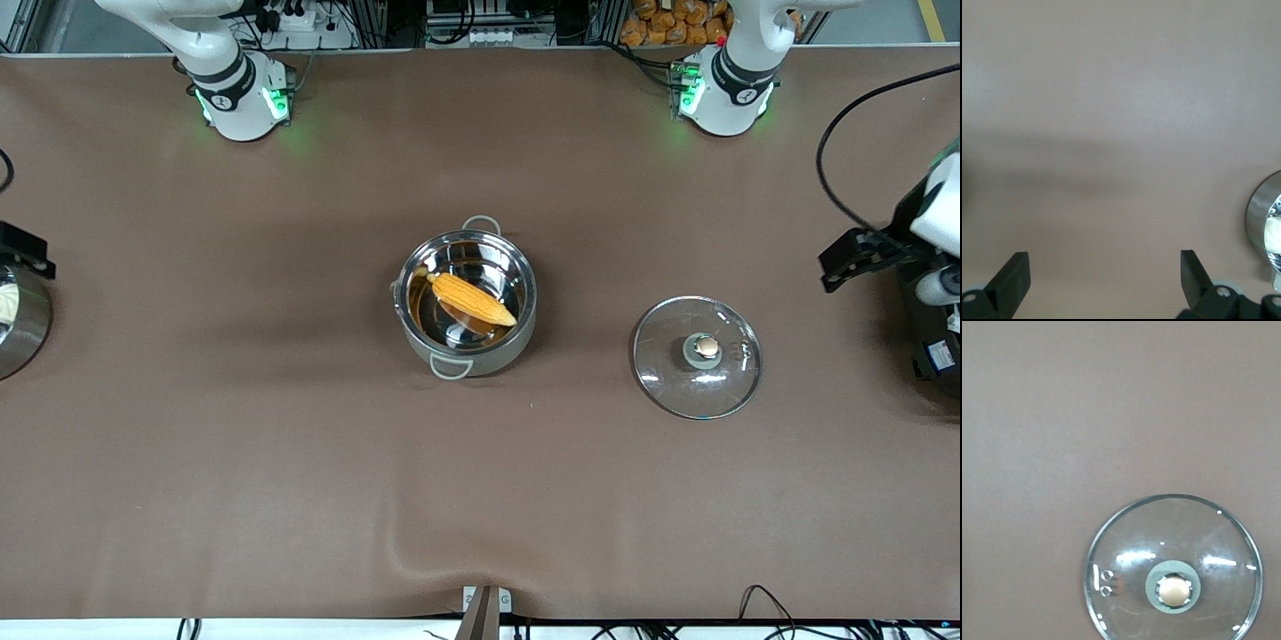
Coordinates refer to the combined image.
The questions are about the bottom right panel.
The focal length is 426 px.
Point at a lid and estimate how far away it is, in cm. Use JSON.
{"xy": [1175, 580], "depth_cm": 52.6}
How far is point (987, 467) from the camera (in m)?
0.58
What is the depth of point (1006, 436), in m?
0.58
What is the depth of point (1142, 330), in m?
0.57
